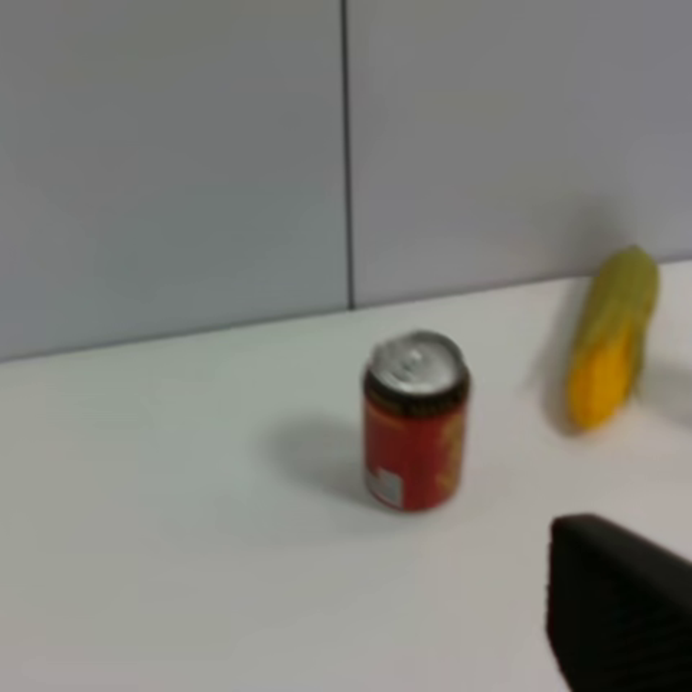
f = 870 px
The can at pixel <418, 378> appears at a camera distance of 49.5cm.
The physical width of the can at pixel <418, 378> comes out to 5.8cm.
